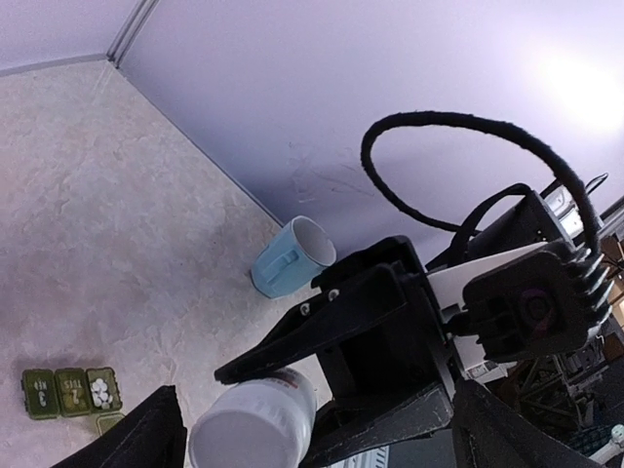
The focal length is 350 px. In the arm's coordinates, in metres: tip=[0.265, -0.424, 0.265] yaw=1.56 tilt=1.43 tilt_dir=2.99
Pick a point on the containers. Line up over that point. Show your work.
Containers: pixel (58, 393)
Spot straight below the gripper: (306, 409)
Error right in the image ≈ -0.069 m
Error up in the image ≈ 0.043 m
Image right, in the arm's axes = (cos(yaw), sin(yaw)) = (cos(1.56), sin(1.56)) = (0.011, 1.000)
Image up, in the arm's axes = (-sin(yaw), cos(yaw)) = (-1.000, 0.011)
Move = error right × image right + error up × image up = -0.069 × (0.011, 1.000) + 0.043 × (-1.000, 0.011) = (-0.044, -0.069) m
Target = tip + move = (0.265, -0.424) + (-0.044, -0.069) = (0.221, -0.493) m
Length of the move = √((-0.044)² + (-0.069)²) = 0.082 m
Lined up before the move (within 0.02 m)? 0.082 ≥ 0.02, so no
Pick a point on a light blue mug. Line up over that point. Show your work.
Light blue mug: pixel (293, 255)
Spot straight below the gripper: (306, 409)
Error right in the image ≈ 0.109 m (measured in the arm's xy plane; from this camera angle, the point appears left of the landing spot)
Error up in the image ≈ 0.288 m
Image right, in the arm's axes = (cos(yaw), sin(yaw)) = (cos(1.56), sin(1.56)) = (0.011, 1.000)
Image up, in the arm's axes = (-sin(yaw), cos(yaw)) = (-1.000, 0.011)
Move = error right × image right + error up × image up = 0.109 × (0.011, 1.000) + 0.288 × (-1.000, 0.011) = (-0.287, 0.112) m
Target = tip + move = (0.265, -0.424) + (-0.287, 0.112) = (-0.022, -0.312) m
Length of the move = √((-0.287)² + 0.112²) = 0.308 m
Lined up before the move (within 0.02 m)? 0.308 ≥ 0.02, so no
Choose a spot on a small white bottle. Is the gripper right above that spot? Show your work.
Small white bottle: pixel (255, 427)
Spot straight below the gripper: (306, 409)
Error right in the image ≈ -0.021 m
Error up in the image ≈ -0.012 m
Image right, in the arm's axes = (cos(yaw), sin(yaw)) = (cos(1.56), sin(1.56)) = (0.011, 1.000)
Image up, in the arm's axes = (-sin(yaw), cos(yaw)) = (-1.000, 0.011)
Move = error right × image right + error up × image up = -0.021 × (0.011, 1.000) + (-0.012) × (-1.000, 0.011) = (0.012, -0.021) m
Target = tip + move = (0.265, -0.424) + (0.012, -0.021) = (0.277, -0.445) m
Length of the move = √(0.012² + (-0.021)²) = 0.024 m
Lined up (within 0.02 m)? 0.024 ≥ 0.02, so no
